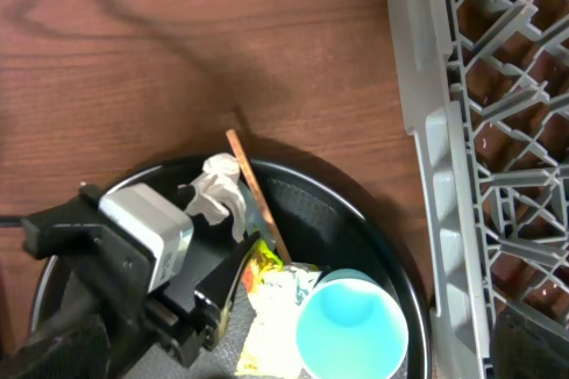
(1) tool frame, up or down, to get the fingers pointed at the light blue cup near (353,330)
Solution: down
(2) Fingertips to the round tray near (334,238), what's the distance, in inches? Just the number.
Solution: 9.5
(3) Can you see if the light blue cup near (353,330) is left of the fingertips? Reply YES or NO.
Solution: NO.
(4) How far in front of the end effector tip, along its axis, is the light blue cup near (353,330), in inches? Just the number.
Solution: 6.8
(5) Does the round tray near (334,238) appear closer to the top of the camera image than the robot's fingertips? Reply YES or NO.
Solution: YES.
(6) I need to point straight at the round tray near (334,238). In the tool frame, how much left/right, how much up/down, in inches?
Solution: 1.2 to the right, then 3.6 down
